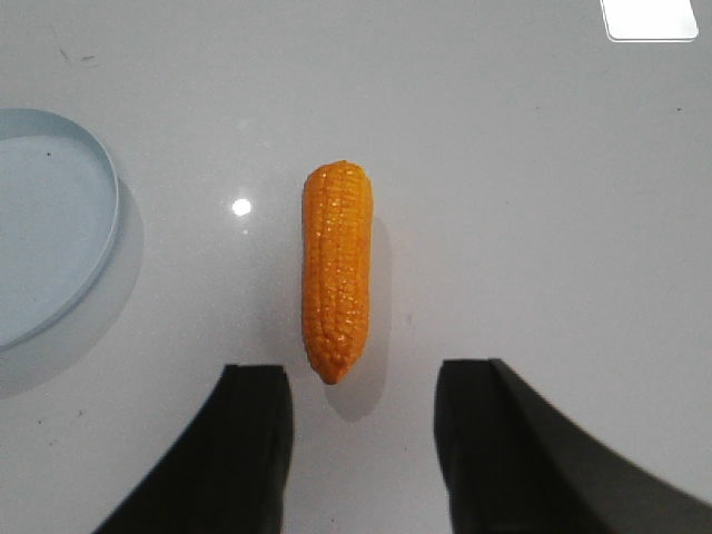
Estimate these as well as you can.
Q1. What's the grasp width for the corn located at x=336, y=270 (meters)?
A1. 0.040 meters

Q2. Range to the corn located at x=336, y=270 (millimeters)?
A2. 309 millimeters

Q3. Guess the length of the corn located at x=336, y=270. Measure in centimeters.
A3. 13.4 centimeters

